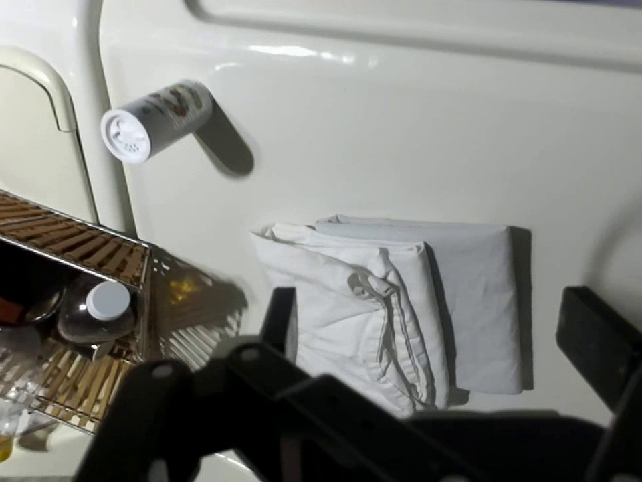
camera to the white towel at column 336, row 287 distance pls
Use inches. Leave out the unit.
15.2

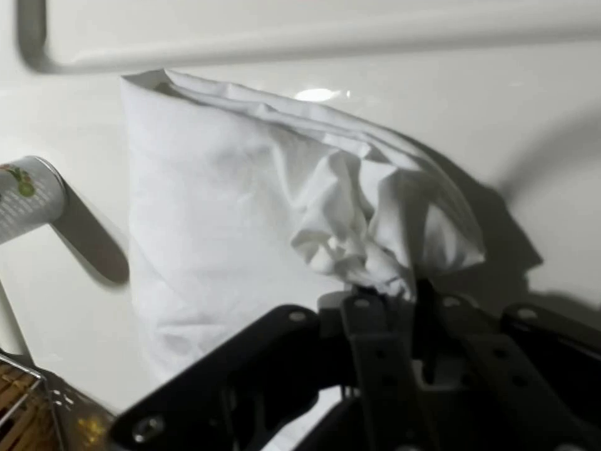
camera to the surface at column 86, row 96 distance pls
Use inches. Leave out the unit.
9.3

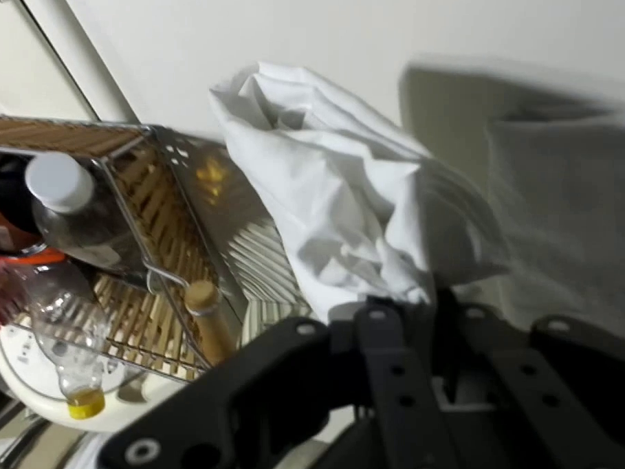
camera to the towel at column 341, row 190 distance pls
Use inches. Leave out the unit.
6.0

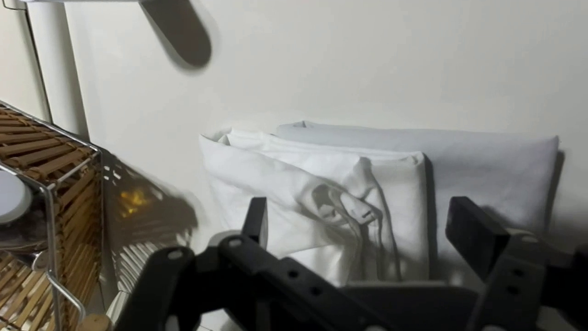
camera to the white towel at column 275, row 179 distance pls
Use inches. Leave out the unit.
8.0

